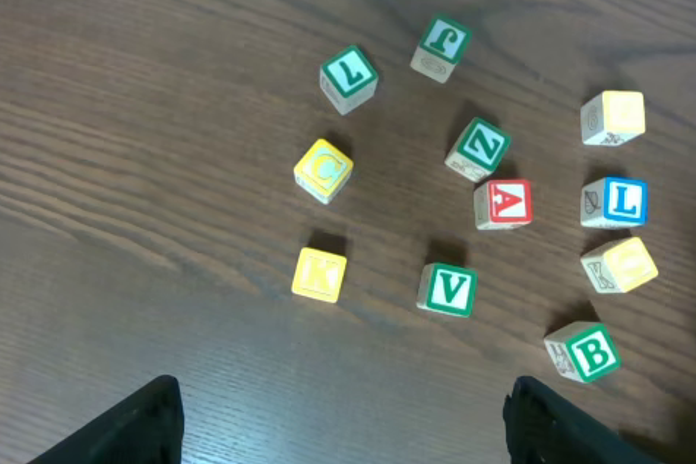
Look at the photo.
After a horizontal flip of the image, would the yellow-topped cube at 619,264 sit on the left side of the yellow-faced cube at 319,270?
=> yes
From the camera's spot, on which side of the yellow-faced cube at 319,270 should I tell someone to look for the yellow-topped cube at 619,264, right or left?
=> right
